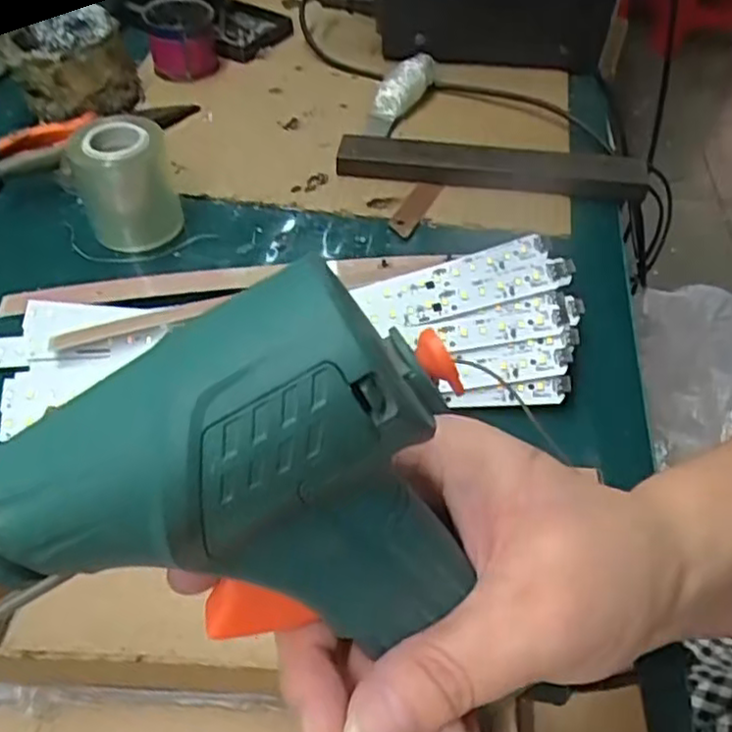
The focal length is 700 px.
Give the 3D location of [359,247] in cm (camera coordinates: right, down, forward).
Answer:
(-0.4, -7.6, 45.1)

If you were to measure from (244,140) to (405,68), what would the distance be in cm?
14.0

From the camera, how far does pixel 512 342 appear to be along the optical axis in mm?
365

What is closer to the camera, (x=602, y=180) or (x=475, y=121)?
(x=602, y=180)

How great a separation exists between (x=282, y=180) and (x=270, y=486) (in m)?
0.399

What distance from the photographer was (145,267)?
0.459 meters

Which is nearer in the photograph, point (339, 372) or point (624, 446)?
point (339, 372)

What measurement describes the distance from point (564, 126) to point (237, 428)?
1.592 ft

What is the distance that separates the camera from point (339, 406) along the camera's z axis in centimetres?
12.2

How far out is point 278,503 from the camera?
0.425 feet

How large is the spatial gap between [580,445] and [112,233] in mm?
314

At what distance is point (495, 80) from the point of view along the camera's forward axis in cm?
57.0

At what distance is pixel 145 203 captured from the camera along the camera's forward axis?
0.441m

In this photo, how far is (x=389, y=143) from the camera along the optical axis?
0.482 m

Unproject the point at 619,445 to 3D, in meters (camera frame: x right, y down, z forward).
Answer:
(0.124, 0.039, 0.341)

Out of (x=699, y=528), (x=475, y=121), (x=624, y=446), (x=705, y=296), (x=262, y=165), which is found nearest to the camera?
(x=699, y=528)

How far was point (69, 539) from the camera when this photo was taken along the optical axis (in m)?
0.130

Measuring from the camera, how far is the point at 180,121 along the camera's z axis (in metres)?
0.553

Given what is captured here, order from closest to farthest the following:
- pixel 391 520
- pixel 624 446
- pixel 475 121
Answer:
pixel 391 520 → pixel 624 446 → pixel 475 121

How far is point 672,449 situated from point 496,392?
19.61 inches

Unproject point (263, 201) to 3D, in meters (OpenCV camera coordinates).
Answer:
(-0.071, -0.113, 0.480)

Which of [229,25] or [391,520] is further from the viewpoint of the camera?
[229,25]

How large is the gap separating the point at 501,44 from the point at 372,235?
302 mm
